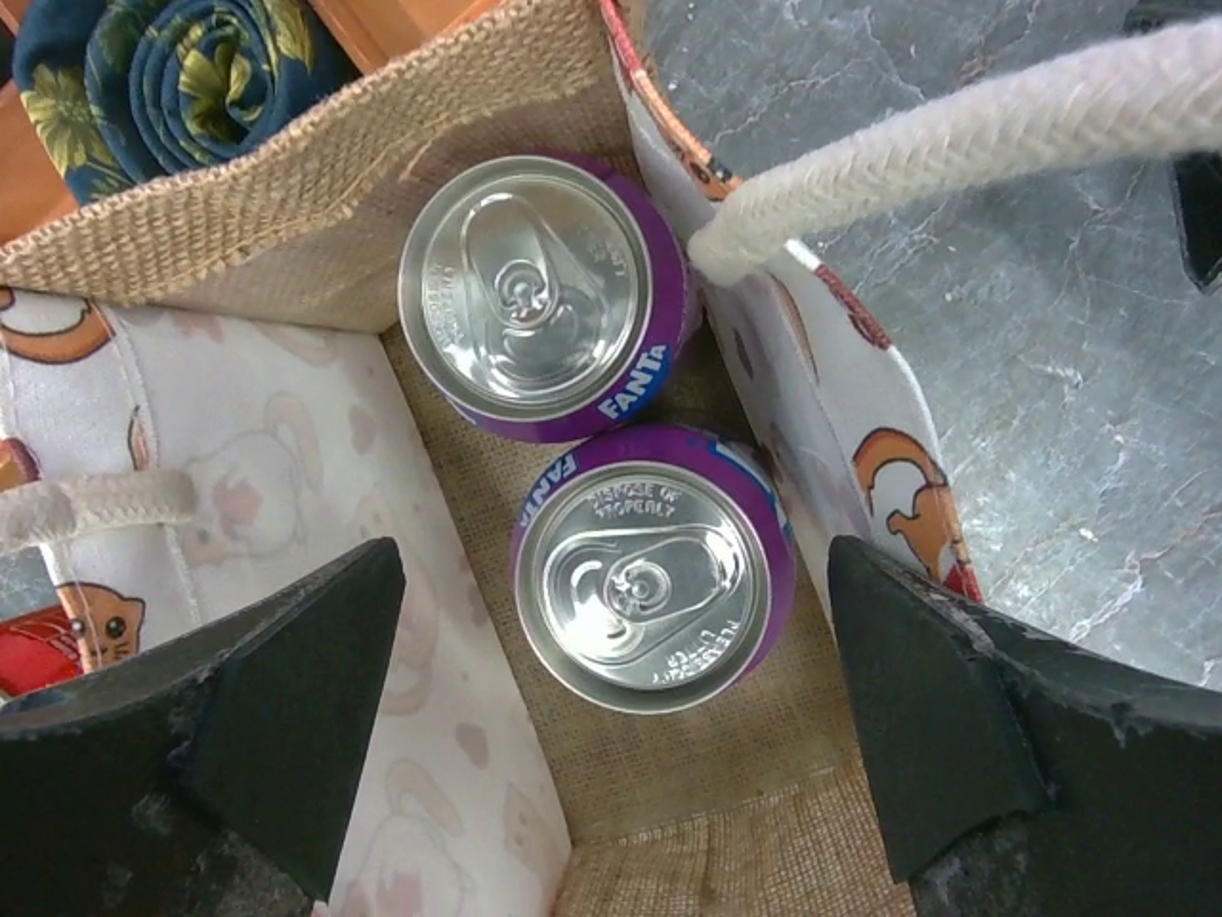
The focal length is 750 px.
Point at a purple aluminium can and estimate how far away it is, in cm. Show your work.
Location: (655, 568)
Opposite edges: (600, 436), (705, 700)
Size in pixels = sqrt((705 - 600)**2 + (700 - 436)**2) = 284 px
True size ~ 6.0 cm
Depth = focal length * true size / size in pixels = 750 * 6.0 / 284 = 15.8 cm
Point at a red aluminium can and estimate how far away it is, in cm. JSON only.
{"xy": [41, 654], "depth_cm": 19.5}
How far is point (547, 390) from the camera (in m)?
0.157
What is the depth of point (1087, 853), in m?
0.067
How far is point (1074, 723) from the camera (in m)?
0.068
